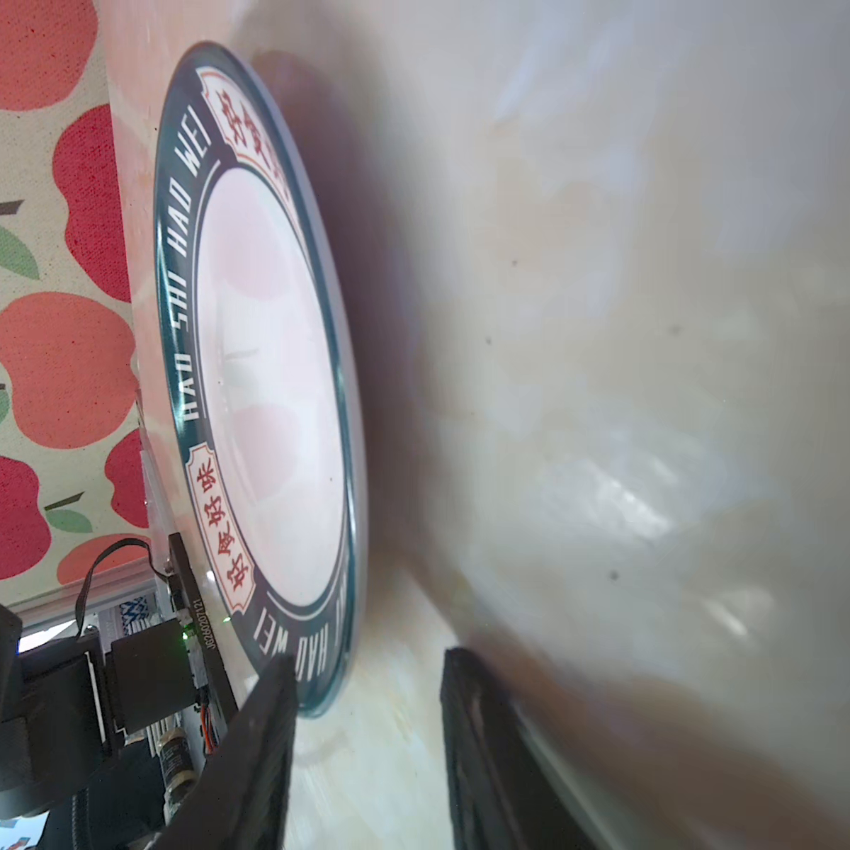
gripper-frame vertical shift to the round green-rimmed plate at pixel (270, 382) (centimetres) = up by 2.6
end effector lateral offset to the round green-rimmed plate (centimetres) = left by 3.0
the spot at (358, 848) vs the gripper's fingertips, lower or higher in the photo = lower
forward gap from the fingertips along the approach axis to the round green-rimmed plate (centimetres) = 7.8
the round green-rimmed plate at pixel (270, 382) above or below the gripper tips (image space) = above
